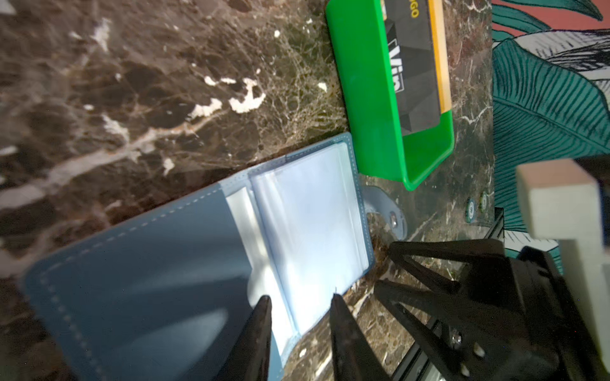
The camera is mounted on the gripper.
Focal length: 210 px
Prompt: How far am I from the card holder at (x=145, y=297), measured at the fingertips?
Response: 6.0 cm

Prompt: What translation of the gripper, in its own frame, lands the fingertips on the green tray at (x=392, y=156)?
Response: 6.1 cm right, 4.2 cm up, 6.5 cm forward

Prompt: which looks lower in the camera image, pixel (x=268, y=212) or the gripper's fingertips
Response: the gripper's fingertips

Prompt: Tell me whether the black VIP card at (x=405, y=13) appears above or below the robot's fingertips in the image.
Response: above

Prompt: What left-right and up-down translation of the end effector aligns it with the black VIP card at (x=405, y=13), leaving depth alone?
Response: 6.9 cm right, 11.7 cm up

